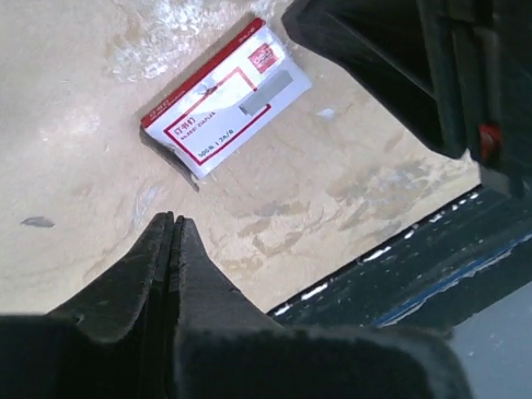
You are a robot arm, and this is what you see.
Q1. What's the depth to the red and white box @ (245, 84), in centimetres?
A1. Around 20.4 cm.

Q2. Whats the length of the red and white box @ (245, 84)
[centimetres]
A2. Around 6.6 cm.

